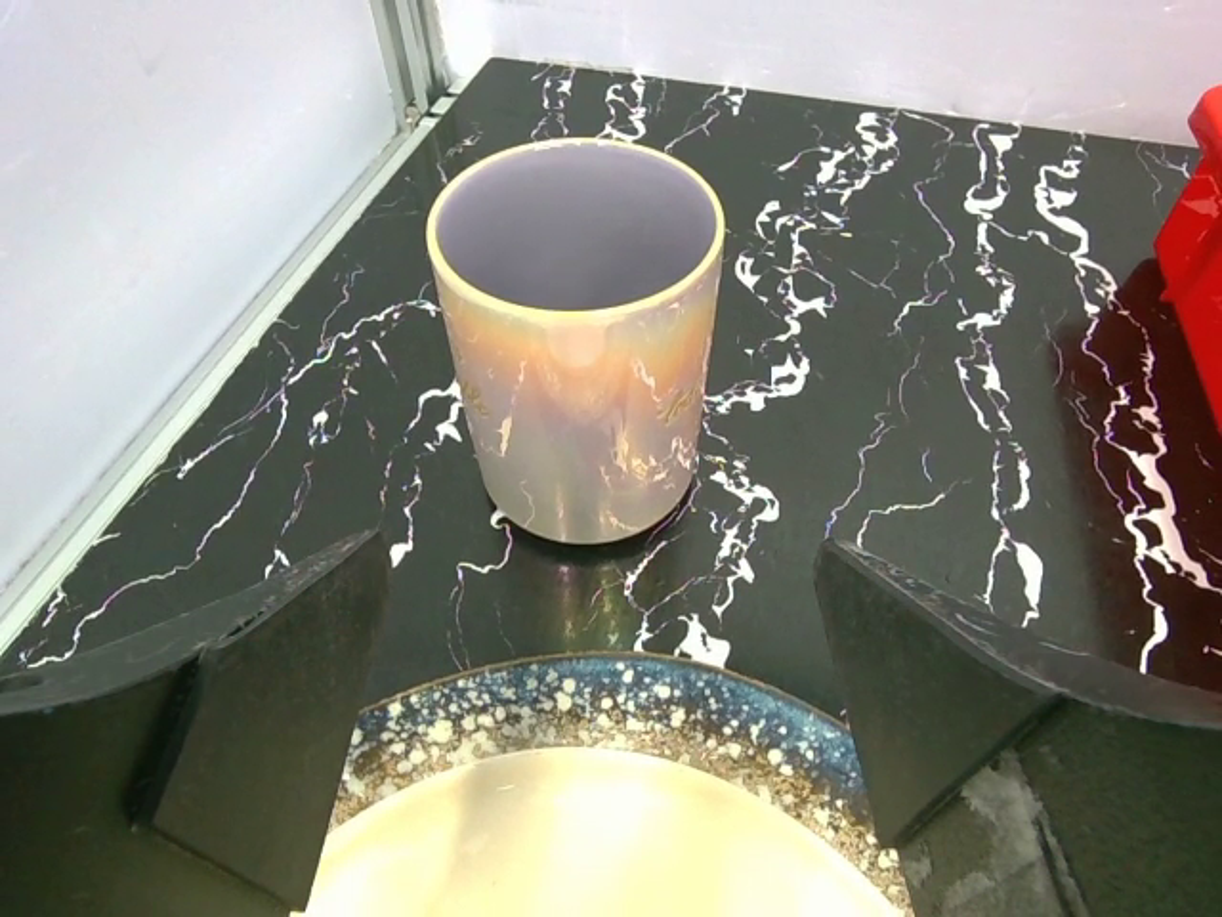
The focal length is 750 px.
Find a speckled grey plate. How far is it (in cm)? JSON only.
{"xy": [694, 715], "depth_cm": 22.6}
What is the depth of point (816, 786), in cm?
21.5
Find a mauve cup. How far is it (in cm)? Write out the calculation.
Position in the image: (575, 249)
Opposite edges: (547, 538), (583, 140)
Size in pixels = √((583 − 547)² + (538 − 140)²) = 400 px
Real size ≈ 13.6 cm
Depth = focal length × real size / size in pixels = 750 × 13.6 / 400 = 25.5 cm
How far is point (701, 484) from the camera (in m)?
0.299
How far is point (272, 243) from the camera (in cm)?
44.5
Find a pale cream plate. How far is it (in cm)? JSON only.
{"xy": [592, 831], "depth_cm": 21.2}
